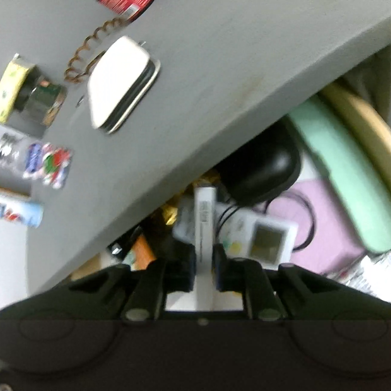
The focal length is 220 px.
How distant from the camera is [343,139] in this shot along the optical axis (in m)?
0.156

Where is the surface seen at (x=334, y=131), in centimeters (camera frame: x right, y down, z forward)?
(12.0, -5.7, 16.2)

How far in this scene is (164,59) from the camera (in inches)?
5.62

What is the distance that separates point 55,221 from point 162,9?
0.865 feet

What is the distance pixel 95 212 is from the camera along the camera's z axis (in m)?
0.155

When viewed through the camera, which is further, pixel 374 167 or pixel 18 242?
pixel 18 242

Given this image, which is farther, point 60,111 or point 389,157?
point 60,111

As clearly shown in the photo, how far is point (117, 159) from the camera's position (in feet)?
0.489

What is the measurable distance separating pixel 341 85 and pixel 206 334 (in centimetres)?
17.4

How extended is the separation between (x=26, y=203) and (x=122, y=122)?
0.218m

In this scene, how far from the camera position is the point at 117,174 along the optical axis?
144mm

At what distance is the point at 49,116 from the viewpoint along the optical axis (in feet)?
1.342

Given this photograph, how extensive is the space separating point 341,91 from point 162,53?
0.138 metres

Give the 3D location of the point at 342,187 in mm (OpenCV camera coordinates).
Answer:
(118, -7, 152)

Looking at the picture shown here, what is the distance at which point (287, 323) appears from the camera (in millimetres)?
51

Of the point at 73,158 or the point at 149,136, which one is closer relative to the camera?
the point at 149,136

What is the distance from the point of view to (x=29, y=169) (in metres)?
0.193
